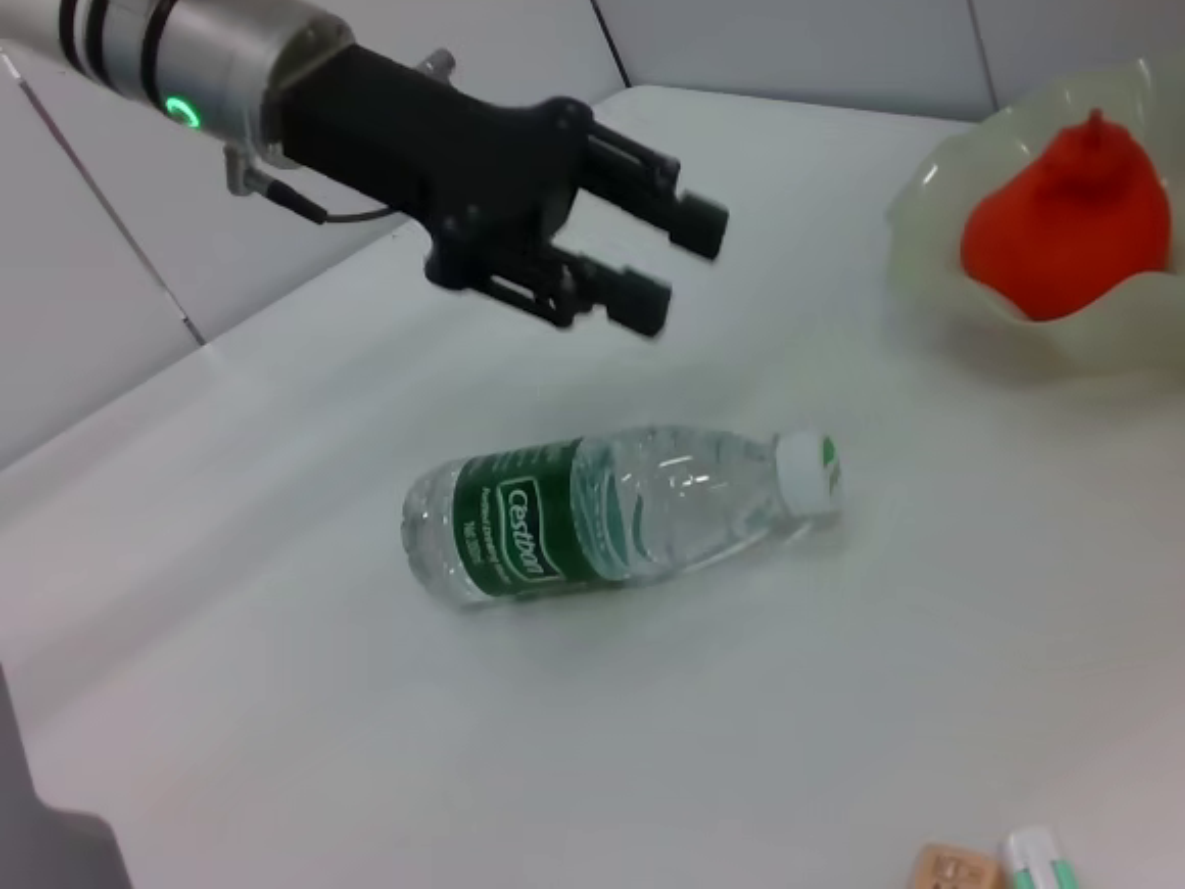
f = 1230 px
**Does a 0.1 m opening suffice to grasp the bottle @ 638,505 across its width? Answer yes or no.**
yes

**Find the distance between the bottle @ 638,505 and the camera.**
~46.9 cm

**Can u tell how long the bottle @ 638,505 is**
~17.7 cm

